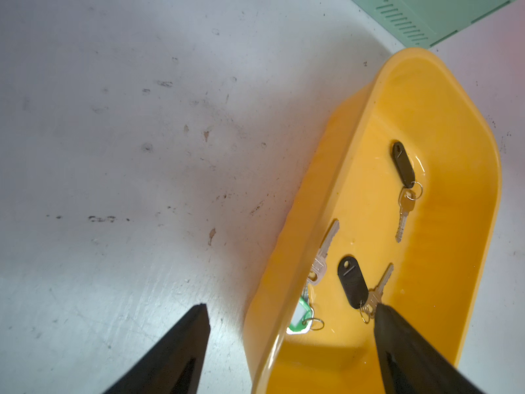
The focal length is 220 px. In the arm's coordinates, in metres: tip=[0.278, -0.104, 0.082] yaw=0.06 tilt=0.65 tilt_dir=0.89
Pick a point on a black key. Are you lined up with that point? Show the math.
Black key: at (352, 283)
Spot straight below the gripper: (244, 269)
Gap right in the picture ~ 0.097 m
Gap up in the picture ~ -0.026 m
Picture right, in the arm's axes = (cos(yaw), sin(yaw)) = (cos(0.06), sin(0.06)) = (0.998, 0.060)
Picture up, in the arm's axes = (-sin(yaw), cos(yaw)) = (-0.060, 0.998)
Move = gap right * picture right + gap up * picture up = 0.097 * (0.998, 0.060) + (-0.026) * (-0.060, 0.998) = (0.098, -0.020) m
Goal = tip + move = (0.278, -0.104) + (0.098, -0.020) = (0.376, -0.124) m
Distance to move = sqrt(0.098**2 + (-0.020)**2) = 0.100 m
Lined up (within 0.02 m)? 0.100 >= 0.02, so no
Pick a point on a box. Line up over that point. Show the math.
Box: at (451, 239)
Spot straight below the gripper: (244, 269)
Gap right in the picture ~ 0.184 m
Gap up in the picture ~ 0.009 m
Picture right, in the arm's axes = (cos(yaw), sin(yaw)) = (cos(0.06), sin(0.06)) = (0.998, 0.060)
Picture up, in the arm's axes = (-sin(yaw), cos(yaw)) = (-0.060, 0.998)
Move = gap right * picture right + gap up * picture up = 0.184 * (0.998, 0.060) + 0.009 * (-0.060, 0.998) = (0.183, 0.020) m
Goal = tip + move = (0.278, -0.104) + (0.183, 0.020) = (0.461, -0.084) m
Distance to move = sqrt(0.183**2 + 0.020**2) = 0.184 m
Already lined up (within 0.02 m)? 0.184 >= 0.02, so no
